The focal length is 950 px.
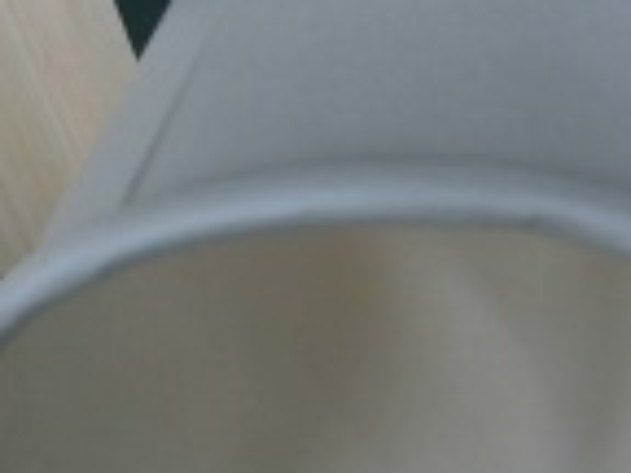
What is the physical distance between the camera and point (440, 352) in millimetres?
103

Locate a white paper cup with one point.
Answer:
(440, 278)

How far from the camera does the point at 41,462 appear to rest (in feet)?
0.27

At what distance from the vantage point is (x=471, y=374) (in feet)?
0.33

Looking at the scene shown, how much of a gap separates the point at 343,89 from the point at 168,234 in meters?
0.01

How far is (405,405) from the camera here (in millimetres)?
103

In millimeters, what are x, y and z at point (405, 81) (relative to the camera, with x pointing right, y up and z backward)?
(5, 9, -54)

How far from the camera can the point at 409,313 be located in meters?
0.10

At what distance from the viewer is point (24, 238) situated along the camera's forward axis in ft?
0.81

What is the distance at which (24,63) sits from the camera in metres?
0.24

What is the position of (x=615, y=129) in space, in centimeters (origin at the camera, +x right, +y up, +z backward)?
(1.7, 0.6, -5.3)

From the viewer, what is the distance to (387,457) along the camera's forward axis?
0.10m
